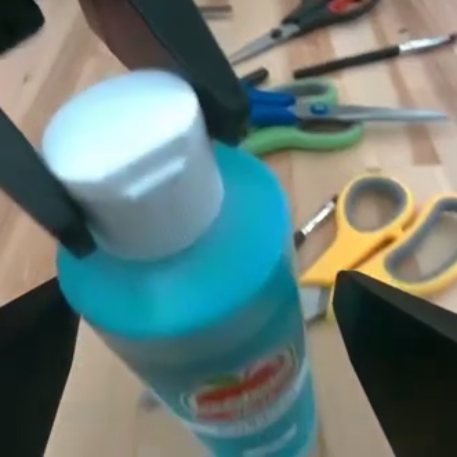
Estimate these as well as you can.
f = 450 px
To land on the blue bottle, should the white cap at pixel (126, 144) move up or down on screen?
Answer:
down
Which lateral direction should the end effector move to line up with the white cap at pixel (126, 144)?
Answer:
left
